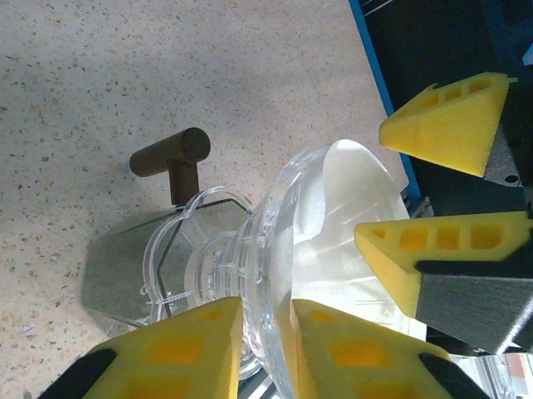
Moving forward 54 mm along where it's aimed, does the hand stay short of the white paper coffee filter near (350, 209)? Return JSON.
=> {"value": true}
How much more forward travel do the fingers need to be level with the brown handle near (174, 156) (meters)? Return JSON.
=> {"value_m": 0.113}
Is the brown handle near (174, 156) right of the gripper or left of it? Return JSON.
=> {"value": "left"}
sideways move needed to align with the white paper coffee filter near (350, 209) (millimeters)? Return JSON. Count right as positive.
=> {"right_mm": 40}
